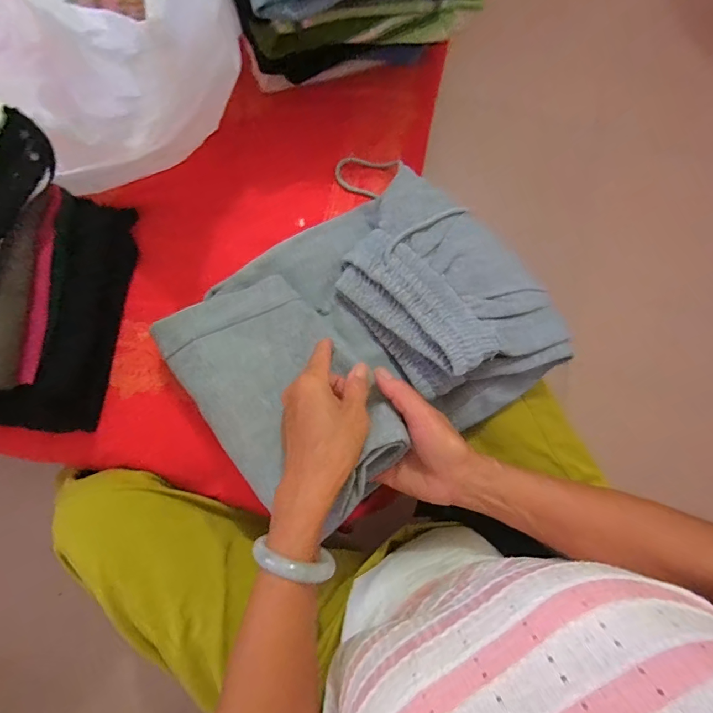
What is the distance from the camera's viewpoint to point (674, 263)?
55.54 inches

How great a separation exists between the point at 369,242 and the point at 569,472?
0.310 meters

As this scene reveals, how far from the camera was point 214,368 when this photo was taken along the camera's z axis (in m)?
0.385

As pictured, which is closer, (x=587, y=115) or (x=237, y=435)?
(x=237, y=435)

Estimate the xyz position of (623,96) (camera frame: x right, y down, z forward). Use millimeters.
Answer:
(825, -803, 1303)

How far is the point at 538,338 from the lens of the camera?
39.8 centimetres

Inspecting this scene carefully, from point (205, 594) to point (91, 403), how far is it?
223mm

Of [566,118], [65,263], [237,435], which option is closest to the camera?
[237,435]

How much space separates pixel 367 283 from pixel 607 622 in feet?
1.060

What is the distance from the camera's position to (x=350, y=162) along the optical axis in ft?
1.629

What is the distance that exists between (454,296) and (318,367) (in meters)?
0.154

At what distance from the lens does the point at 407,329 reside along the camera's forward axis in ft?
1.364

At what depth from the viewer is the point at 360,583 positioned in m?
0.434

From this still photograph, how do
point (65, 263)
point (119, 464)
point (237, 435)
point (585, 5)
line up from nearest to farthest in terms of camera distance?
point (237, 435), point (65, 263), point (119, 464), point (585, 5)

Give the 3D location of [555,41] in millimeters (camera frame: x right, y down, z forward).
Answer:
(683, -1081, 1448)

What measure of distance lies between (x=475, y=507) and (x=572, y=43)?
1675 millimetres

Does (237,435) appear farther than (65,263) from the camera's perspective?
No

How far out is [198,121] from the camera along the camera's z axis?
1.441ft

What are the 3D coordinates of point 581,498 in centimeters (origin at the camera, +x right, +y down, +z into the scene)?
(18.1, 11.5, 34.0)

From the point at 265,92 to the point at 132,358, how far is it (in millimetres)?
371

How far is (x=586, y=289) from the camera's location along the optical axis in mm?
1611

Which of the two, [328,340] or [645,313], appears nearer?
[328,340]

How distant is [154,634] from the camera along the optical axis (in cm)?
37.9
